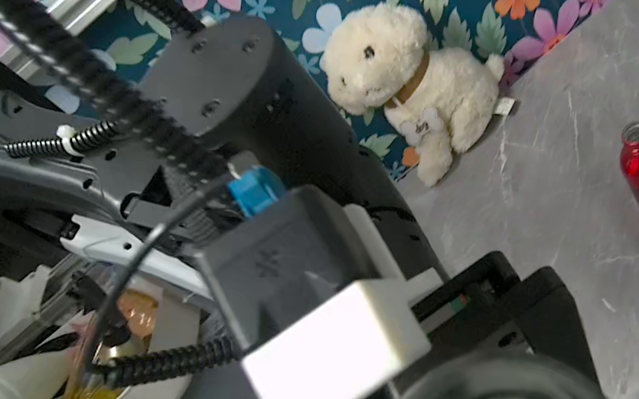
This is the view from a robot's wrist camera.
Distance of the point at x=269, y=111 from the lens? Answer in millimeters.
196mm or so.
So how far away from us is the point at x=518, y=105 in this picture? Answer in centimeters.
About 66.6cm.
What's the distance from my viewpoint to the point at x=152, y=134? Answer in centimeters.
It's roughly 15.2cm from the lens.
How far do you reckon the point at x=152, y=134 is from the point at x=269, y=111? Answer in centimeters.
~5.3cm
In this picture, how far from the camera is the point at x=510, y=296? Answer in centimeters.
Roughly 16.3cm from the viewpoint.
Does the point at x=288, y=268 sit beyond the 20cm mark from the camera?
No
